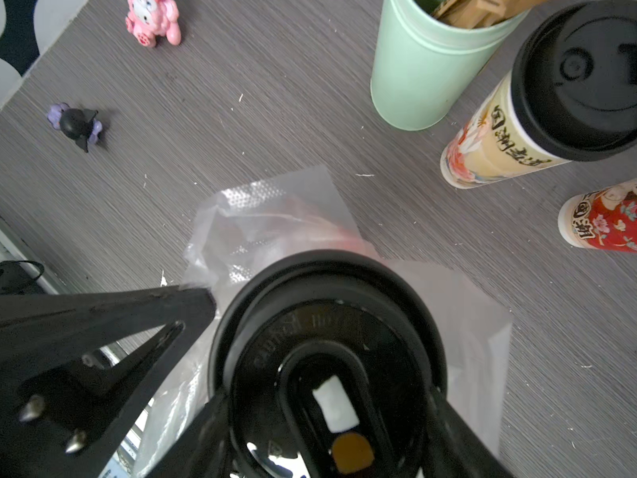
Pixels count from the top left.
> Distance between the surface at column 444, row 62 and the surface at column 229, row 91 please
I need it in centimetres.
26.5 cm
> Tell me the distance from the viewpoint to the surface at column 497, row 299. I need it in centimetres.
31.7 cm
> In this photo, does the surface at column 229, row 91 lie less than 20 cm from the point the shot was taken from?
no
